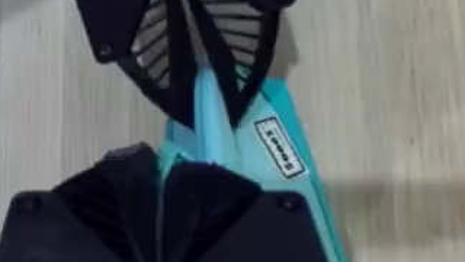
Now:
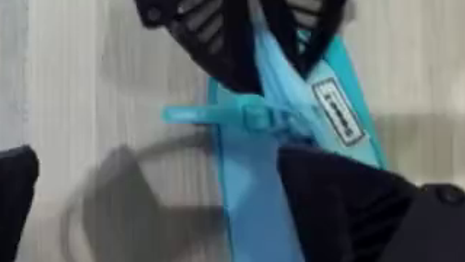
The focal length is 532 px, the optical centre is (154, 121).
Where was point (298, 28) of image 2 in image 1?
[237, 65]
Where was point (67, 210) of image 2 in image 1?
hidden
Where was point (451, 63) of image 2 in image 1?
[386, 107]
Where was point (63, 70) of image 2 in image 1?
[30, 114]
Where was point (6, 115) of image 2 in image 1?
out of view
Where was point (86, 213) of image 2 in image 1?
hidden
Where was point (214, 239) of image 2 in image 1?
out of view
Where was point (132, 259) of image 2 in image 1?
out of view
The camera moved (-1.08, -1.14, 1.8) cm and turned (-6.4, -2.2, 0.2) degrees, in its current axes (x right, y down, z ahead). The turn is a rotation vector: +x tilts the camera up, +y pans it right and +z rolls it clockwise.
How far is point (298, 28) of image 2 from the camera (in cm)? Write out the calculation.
Match in image 1: (237, 65)
Lens distortion: small
Without the rotation = (237, 65) rotated by (6.4, 2.2, -0.2) degrees = (260, 3)
Shift in x = 260 - 298 = -38 px
Pixels from centre = 260 - 154 = 106 px
Depth = (focal length × move right - pixels from centre × move ahead) / shift = (532 × (-1.08) - 106 × 1.8) / (-38) = (-574.56 - 190.8) / (-38) = -765.36 / (-38) = 20.1 cm
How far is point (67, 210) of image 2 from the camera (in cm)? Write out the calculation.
Match in image 1: hidden, so can't triangulate
Depth ≈ 32.7 cm
